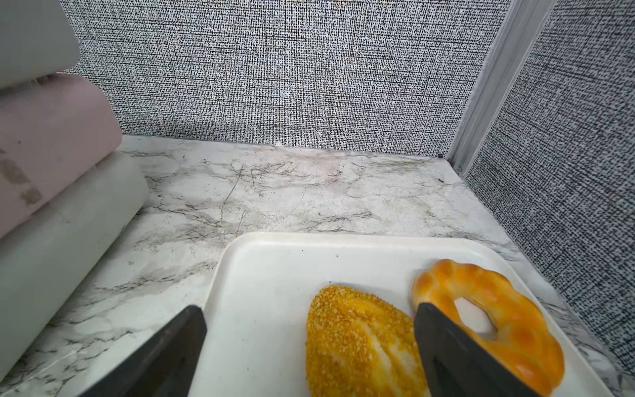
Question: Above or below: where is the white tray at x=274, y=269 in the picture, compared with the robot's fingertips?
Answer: above

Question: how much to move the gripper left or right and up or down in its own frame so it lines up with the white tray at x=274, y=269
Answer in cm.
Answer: left by 3.8 / down by 8.4

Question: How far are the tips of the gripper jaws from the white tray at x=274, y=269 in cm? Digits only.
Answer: 14.6

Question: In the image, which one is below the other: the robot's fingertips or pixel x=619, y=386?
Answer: pixel x=619, y=386

